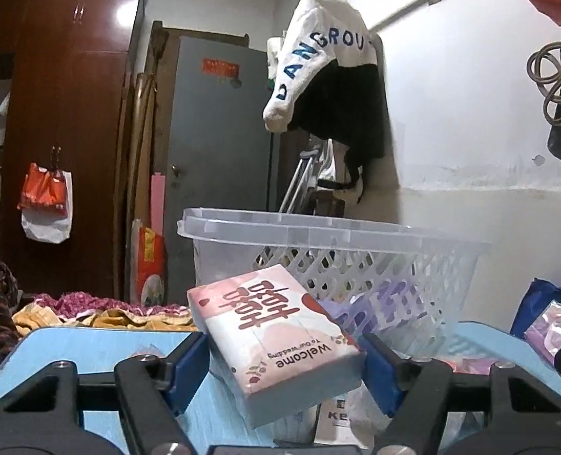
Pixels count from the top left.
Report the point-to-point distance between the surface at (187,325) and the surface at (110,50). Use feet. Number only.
6
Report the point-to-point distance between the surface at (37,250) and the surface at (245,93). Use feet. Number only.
6
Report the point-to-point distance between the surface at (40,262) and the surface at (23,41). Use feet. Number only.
5
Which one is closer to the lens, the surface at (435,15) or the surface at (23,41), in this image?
surface at (435,15)
